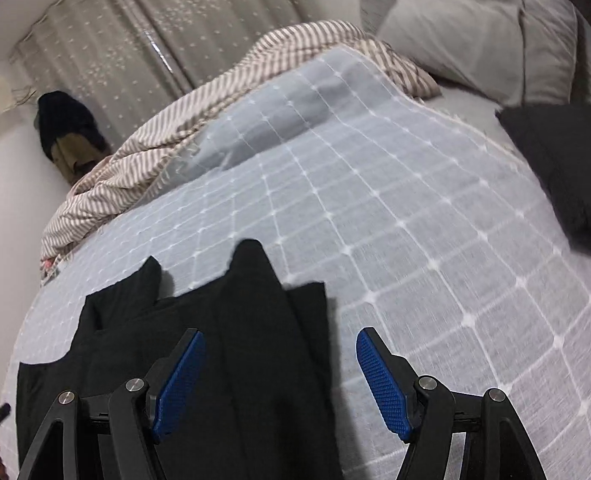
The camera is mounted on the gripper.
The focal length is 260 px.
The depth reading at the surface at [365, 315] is 23 centimetres.
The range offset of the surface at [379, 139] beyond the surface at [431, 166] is 9 centimetres.
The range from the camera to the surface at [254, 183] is 51 centimetres.
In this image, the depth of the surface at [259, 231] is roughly 39 centimetres.
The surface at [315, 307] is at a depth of 23 centimetres.
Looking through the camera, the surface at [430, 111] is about 43 centimetres away.
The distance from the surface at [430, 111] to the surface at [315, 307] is 46 centimetres.
